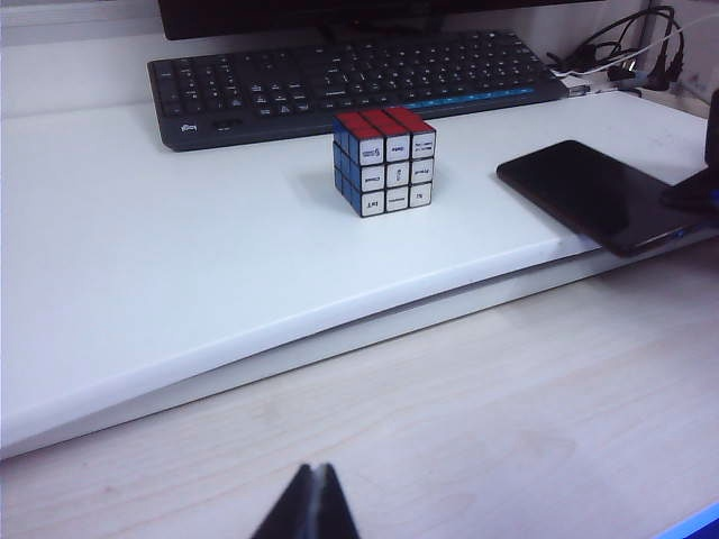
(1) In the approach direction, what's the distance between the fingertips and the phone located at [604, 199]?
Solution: 0.269 meters
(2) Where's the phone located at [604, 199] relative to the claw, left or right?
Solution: right
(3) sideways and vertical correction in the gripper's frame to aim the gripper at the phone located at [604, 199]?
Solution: right by 0.169 meters and down by 0.048 meters
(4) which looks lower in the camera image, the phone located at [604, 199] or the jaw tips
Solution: the jaw tips
